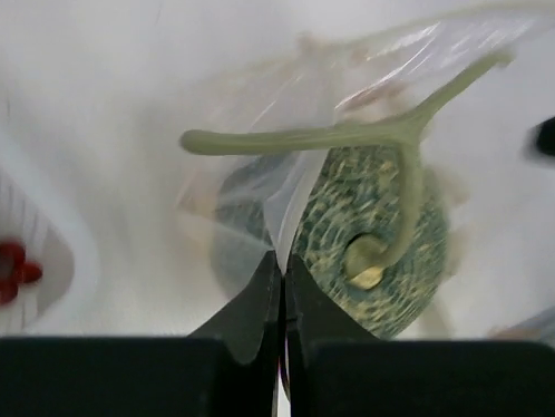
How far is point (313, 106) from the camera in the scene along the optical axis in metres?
0.44

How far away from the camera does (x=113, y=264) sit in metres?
0.34

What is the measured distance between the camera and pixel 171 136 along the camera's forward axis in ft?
1.25

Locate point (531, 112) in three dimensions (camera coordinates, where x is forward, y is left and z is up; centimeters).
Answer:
(55.1, -33.1, 12.6)

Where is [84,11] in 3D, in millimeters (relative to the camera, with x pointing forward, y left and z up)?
(373, 165, 168)

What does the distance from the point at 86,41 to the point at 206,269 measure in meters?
0.22

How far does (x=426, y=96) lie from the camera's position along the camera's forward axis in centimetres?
49.5

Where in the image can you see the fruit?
(380, 254)

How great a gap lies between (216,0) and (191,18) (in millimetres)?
34

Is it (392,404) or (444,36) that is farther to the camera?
(444,36)

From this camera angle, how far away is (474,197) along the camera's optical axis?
1.602 ft

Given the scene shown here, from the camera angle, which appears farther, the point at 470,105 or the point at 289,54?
the point at 470,105

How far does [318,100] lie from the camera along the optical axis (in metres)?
0.44

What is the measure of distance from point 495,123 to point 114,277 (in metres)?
0.46

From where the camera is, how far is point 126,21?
0.38 m

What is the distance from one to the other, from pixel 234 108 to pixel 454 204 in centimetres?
26.2

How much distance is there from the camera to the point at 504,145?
521mm
